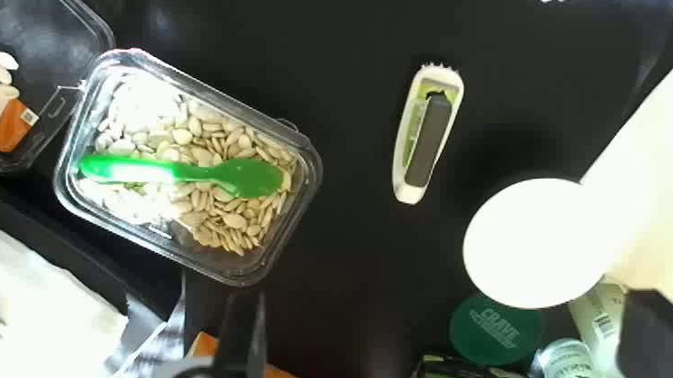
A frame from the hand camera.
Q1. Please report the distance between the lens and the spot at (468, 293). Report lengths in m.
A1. 0.611 meters

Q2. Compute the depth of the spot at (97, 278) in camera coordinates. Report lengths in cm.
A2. 57.6 centimeters

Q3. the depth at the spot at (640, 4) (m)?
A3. 0.499 meters

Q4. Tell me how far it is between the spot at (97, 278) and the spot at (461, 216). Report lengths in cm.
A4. 32.3 centimeters

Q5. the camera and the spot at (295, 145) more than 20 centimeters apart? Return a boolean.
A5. true

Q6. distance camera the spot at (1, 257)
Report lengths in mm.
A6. 537 millimeters

